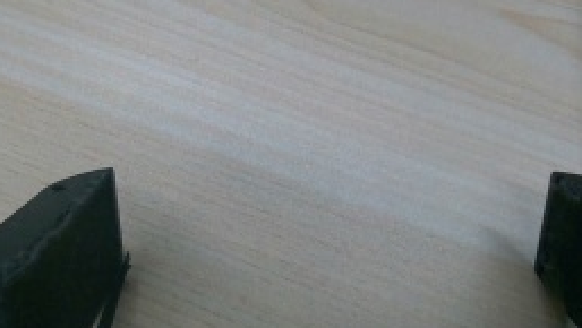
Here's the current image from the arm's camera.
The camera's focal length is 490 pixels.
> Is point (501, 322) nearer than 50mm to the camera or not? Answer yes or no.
no
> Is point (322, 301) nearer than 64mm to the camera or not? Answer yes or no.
no
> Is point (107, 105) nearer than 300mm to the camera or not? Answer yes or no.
yes
